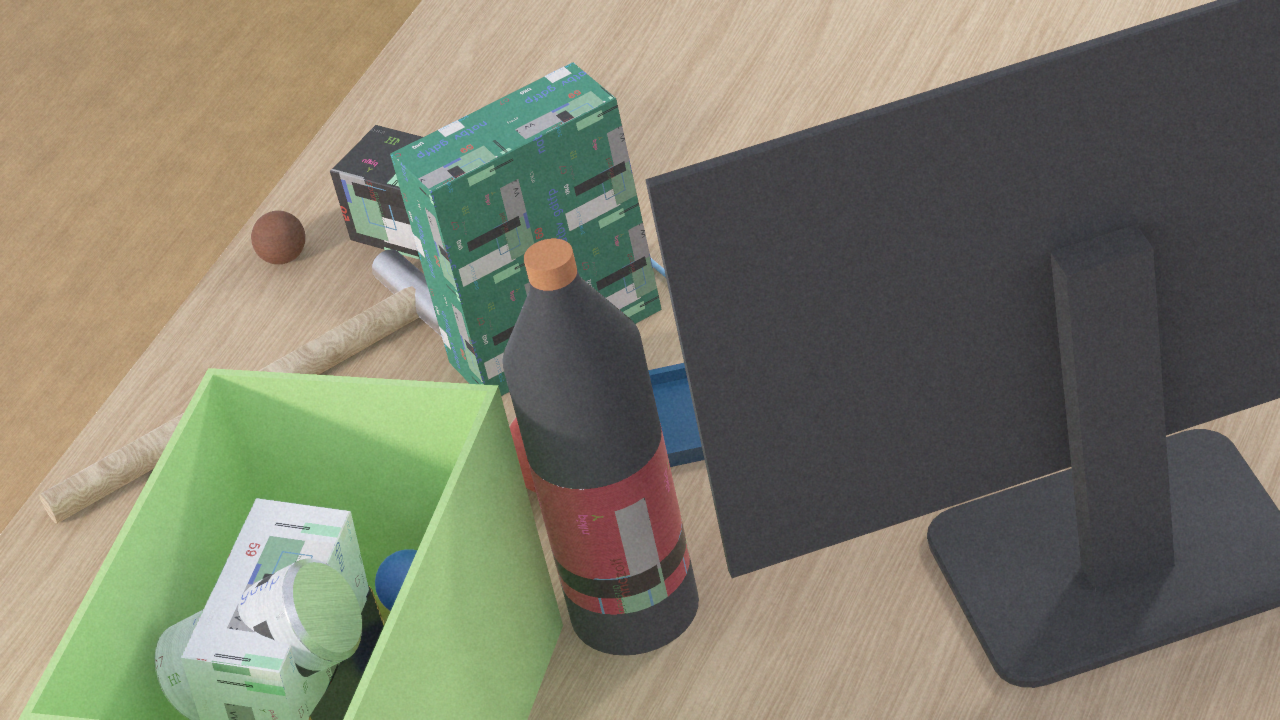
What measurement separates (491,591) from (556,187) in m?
0.365

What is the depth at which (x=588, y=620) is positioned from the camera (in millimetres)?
1922

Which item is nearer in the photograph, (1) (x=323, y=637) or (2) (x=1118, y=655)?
(1) (x=323, y=637)

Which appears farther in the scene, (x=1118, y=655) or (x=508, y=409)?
(x=508, y=409)

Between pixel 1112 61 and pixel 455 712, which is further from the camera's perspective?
pixel 455 712

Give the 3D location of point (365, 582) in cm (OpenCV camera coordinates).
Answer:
(-17.4, 14.1, 185.1)

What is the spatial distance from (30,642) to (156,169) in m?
1.913

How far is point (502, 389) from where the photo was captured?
2.145 meters

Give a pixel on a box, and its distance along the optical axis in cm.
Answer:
(250, 659), 172.7 cm

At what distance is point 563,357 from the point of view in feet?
5.822

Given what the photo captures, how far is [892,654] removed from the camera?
189.3cm

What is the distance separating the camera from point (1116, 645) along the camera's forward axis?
185.4cm

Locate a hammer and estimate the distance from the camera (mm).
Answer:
(299, 360), 2182 mm

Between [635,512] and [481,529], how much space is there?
107 millimetres

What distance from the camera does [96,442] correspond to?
218.7 centimetres

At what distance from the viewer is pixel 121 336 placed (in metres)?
3.628

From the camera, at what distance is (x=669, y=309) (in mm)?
2191

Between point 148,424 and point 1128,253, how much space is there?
818mm

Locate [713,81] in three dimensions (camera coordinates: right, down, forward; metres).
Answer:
(0.061, -0.229, 2.399)
